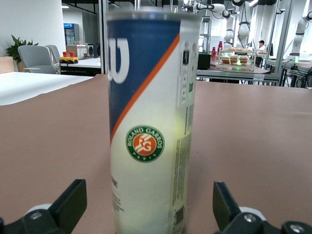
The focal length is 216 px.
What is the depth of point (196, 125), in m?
0.534
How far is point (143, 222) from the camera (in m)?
0.188
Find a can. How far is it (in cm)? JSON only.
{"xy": [151, 115], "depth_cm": 15.8}
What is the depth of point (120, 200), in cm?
19.0
